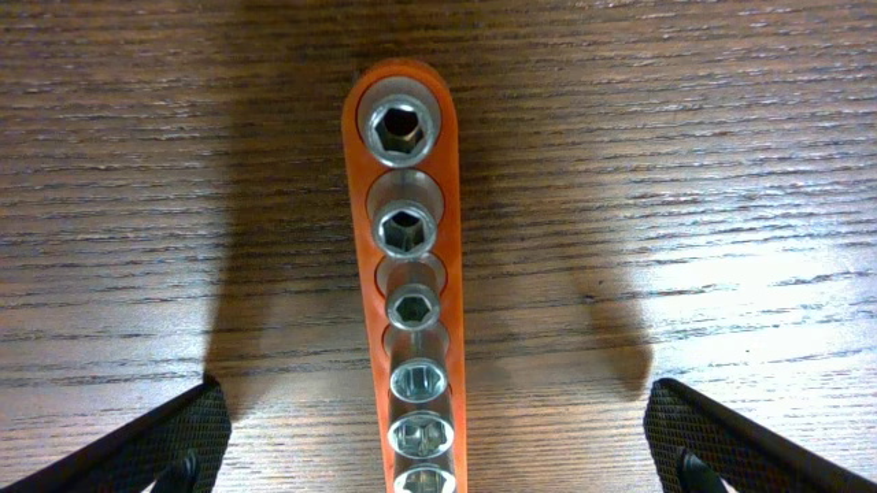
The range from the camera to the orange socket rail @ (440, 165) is 6.3 cm.
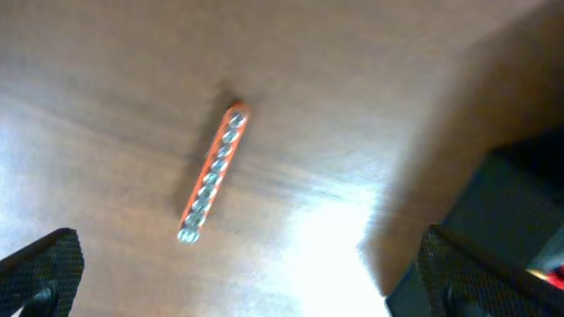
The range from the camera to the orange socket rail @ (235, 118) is 25.9 cm.
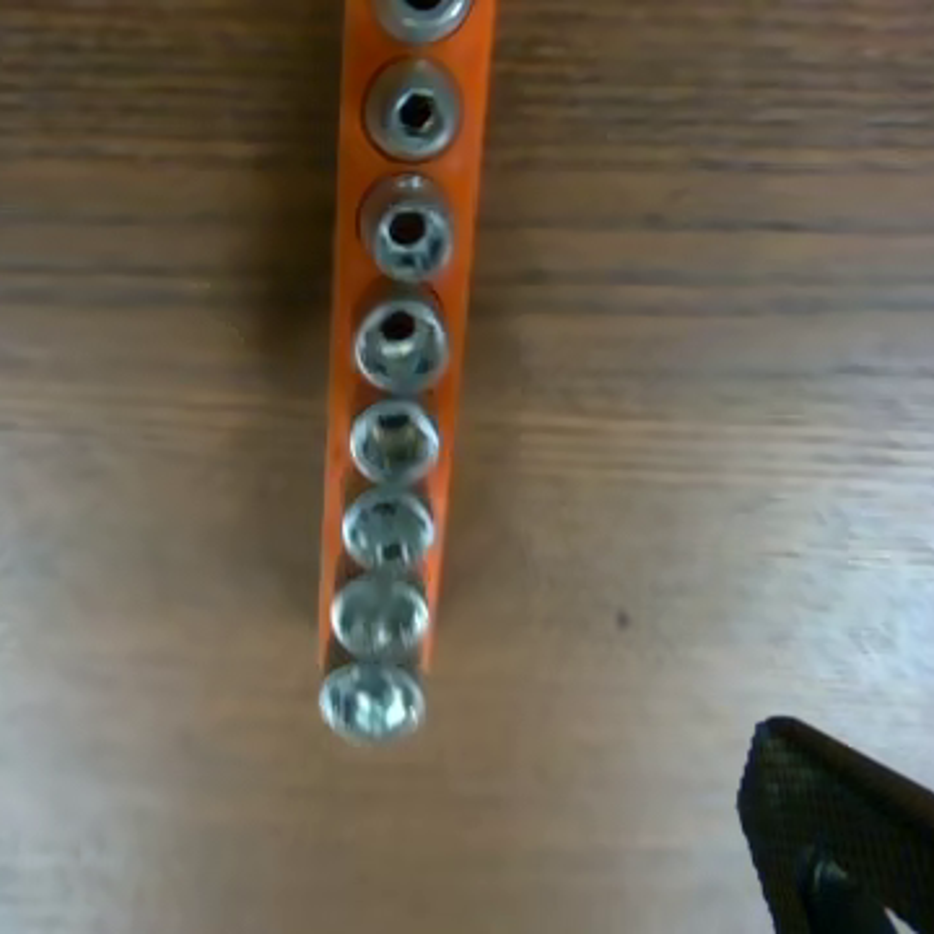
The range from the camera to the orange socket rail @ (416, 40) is 8.6 cm.
